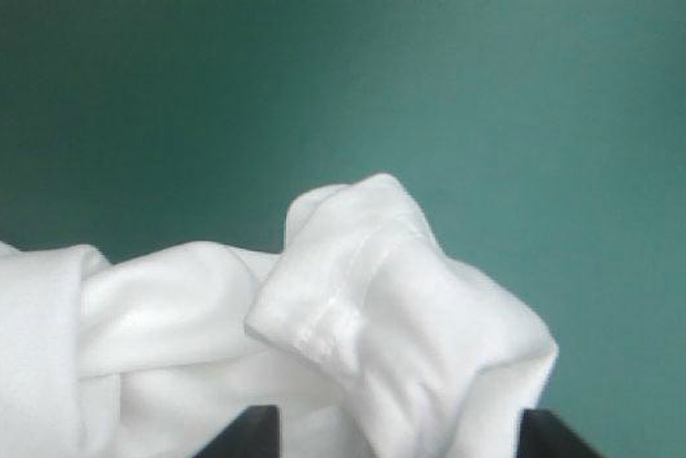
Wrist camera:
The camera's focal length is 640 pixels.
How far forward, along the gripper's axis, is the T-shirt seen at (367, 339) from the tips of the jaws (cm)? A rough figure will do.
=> 2
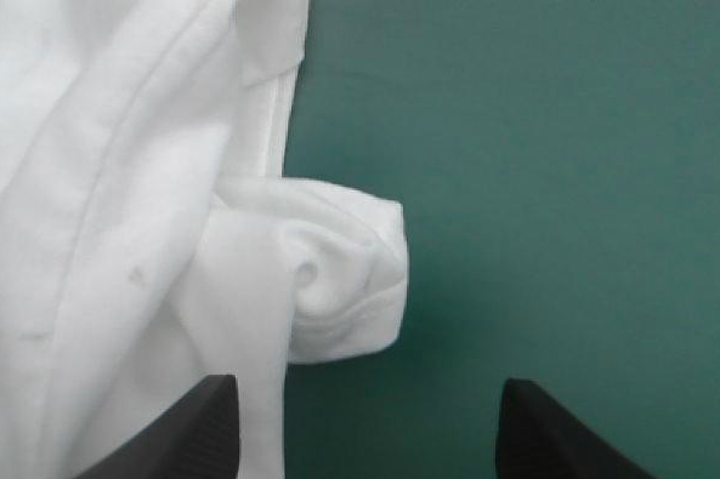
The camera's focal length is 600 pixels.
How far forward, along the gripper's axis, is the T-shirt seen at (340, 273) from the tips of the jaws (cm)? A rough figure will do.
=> 3
